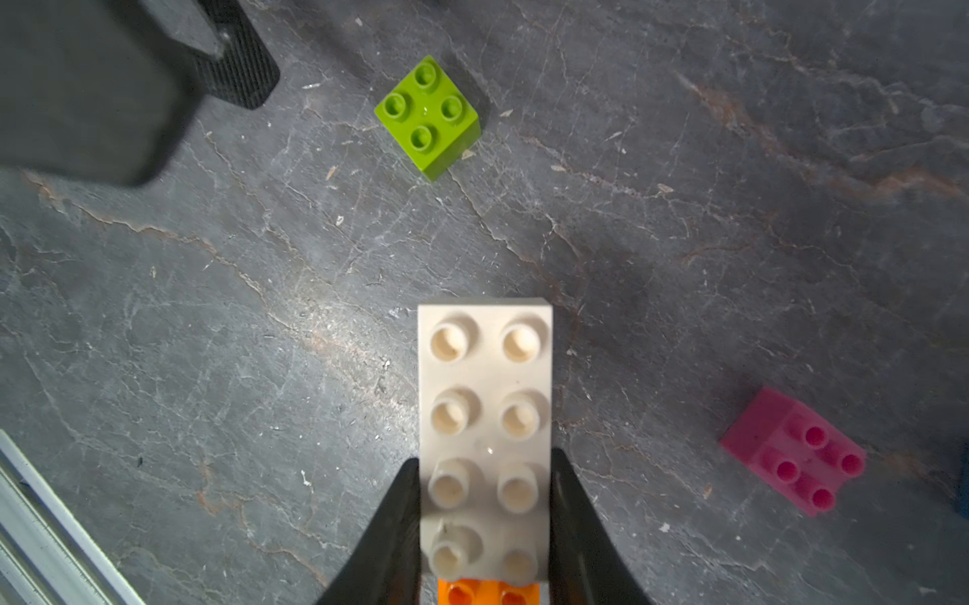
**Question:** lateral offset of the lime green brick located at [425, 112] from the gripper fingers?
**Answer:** Left 22 mm

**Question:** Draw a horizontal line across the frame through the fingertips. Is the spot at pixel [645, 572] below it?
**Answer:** Yes

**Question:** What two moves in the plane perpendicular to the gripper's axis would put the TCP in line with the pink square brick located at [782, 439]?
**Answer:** Right 120 mm, then down 20 mm

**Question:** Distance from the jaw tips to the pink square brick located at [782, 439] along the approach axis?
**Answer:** About 33 mm

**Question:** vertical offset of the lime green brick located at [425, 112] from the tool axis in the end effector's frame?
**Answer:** Up 87 mm

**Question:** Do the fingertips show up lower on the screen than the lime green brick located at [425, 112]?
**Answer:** Yes

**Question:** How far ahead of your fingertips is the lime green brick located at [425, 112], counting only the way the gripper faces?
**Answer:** About 92 mm

